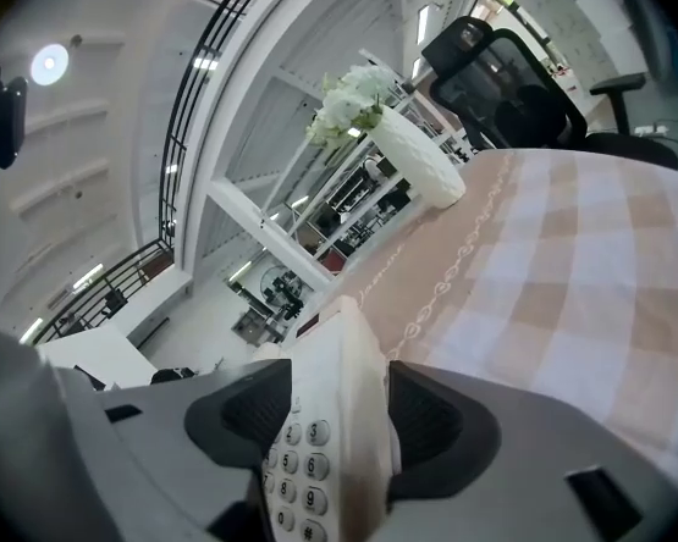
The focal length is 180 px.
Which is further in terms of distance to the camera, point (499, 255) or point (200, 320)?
point (200, 320)

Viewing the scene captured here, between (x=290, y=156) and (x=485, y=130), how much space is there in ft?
12.914

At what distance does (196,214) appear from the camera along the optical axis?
2.231 meters

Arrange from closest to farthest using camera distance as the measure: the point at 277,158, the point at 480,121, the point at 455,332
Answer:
the point at 455,332
the point at 480,121
the point at 277,158

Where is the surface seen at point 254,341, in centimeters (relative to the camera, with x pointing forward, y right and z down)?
(441.2, -220.7, 184.5)

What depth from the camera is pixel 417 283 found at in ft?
0.670

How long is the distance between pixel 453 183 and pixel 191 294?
543.5cm

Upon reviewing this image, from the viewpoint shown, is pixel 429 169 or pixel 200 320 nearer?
pixel 429 169

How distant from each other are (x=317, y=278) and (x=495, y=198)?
2.136 meters

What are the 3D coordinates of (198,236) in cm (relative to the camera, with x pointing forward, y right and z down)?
(252.0, -226.2, -56.0)

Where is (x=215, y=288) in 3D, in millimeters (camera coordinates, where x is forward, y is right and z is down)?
(4358, -3282, 475)

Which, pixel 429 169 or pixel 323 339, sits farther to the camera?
pixel 429 169

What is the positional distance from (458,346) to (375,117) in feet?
0.971

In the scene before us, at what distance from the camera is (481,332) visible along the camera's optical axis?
101mm

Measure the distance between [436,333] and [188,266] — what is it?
427.4 centimetres

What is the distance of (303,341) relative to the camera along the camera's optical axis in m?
0.163

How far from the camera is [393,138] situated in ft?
0.750

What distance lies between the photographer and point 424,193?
0.274 metres

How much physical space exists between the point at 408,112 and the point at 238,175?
2688 millimetres

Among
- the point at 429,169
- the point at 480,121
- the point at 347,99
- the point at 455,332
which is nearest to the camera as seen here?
the point at 455,332

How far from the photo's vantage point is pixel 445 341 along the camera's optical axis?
0.121 m

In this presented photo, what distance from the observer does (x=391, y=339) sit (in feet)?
0.564

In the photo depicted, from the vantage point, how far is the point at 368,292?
0.302 metres
